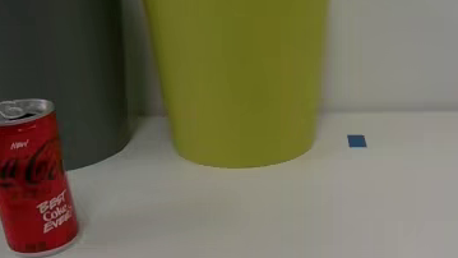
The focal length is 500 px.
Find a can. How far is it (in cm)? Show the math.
Position in the image: (26, 176)
Endpoints: (10, 101), (41, 253)
Apparent size = √((41 − 10)² + (253 − 101)²) = 155 px
True size ≈ 11.1 cm
Depth = focal length × true size ÷ apparent size = 500 × 11.1 ÷ 155 = 35.8 cm
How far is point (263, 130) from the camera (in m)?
0.483
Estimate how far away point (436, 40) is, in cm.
61.3
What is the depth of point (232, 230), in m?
0.390
